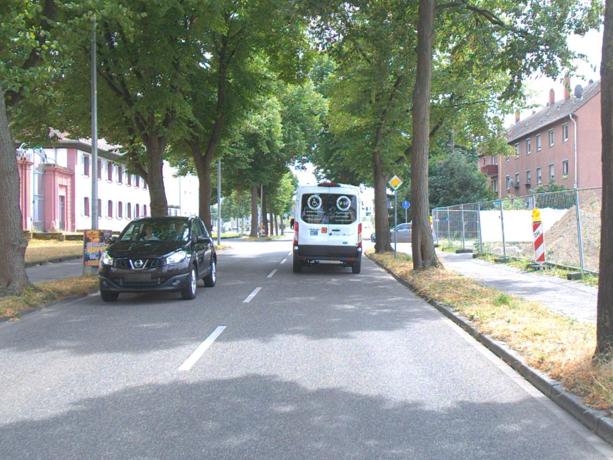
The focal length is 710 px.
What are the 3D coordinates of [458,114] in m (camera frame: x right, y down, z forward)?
(6.08, -4.40, 28.15)

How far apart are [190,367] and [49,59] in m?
8.70

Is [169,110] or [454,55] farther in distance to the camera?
[169,110]

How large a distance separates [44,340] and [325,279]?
402 inches

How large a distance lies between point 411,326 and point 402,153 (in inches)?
748

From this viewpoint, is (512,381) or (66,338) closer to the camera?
(512,381)

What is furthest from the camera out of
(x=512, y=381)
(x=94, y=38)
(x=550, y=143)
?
(x=550, y=143)

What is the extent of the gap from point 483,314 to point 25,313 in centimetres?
743

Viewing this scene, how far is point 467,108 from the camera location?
2912 cm

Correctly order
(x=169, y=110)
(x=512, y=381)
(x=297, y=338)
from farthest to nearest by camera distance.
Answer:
(x=169, y=110) → (x=297, y=338) → (x=512, y=381)

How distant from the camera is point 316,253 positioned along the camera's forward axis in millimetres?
19509

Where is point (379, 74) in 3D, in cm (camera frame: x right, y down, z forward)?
(238, -484, 2297)

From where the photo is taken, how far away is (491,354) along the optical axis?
8180 mm

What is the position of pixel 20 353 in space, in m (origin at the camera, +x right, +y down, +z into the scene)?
(-3.41, 1.40, 8.65)

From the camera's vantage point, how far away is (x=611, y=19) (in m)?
6.30

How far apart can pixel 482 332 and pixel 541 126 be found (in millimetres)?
54387

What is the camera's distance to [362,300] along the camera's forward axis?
543 inches

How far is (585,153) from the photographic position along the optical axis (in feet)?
172

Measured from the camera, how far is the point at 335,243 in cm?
1948

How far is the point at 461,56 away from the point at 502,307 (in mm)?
11472

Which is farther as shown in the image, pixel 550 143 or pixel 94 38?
pixel 550 143

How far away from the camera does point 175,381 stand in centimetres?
681

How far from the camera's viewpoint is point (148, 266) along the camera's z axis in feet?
45.5
